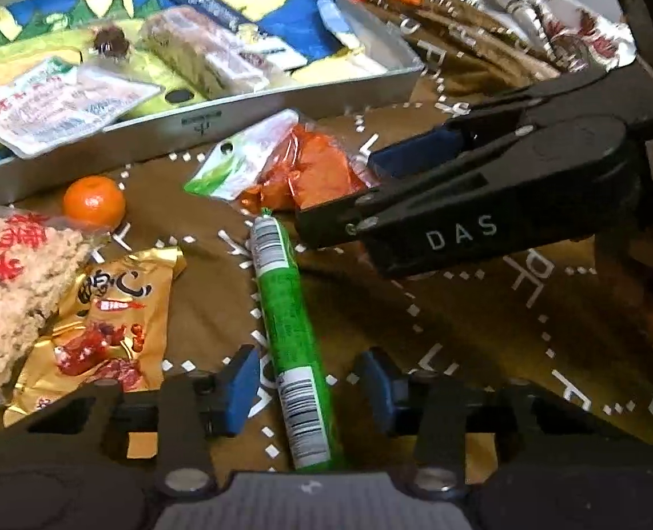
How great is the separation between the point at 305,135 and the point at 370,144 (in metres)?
0.048

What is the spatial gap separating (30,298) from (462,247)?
16.0 centimetres

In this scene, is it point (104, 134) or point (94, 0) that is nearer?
point (104, 134)

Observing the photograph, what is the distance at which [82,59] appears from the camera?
0.264 m

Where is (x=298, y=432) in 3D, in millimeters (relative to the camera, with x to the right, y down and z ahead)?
(-9, 57, 137)

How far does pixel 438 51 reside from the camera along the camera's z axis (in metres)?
0.307

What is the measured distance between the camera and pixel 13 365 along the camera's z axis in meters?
0.125

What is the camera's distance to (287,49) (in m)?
0.301

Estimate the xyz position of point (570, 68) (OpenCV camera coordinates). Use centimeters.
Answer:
(20.6, -16.3, 28.6)

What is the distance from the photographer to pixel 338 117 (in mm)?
266

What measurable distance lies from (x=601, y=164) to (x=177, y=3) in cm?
38.8

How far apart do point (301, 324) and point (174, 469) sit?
103 millimetres

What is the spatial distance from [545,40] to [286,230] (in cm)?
29.7

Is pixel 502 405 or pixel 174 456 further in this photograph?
pixel 502 405

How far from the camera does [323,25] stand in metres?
0.336

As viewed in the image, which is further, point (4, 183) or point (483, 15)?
point (483, 15)

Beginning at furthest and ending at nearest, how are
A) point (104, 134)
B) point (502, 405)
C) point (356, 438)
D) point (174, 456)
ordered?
point (104, 134) > point (356, 438) > point (502, 405) > point (174, 456)

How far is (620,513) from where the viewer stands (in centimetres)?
4.3

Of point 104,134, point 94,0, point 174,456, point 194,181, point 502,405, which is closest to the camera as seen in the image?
point 174,456

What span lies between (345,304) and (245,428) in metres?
0.067

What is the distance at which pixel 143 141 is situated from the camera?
0.705ft

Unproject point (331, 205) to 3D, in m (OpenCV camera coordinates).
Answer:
(0.002, -0.023, 0.163)

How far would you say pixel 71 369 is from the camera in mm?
138
